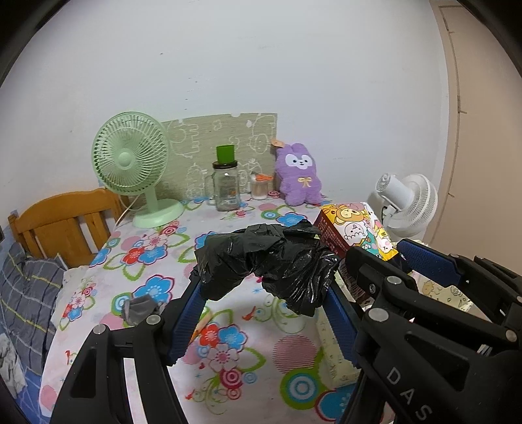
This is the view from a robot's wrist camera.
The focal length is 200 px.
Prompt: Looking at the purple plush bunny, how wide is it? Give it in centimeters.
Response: 11.8

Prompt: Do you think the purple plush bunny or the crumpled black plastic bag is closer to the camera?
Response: crumpled black plastic bag

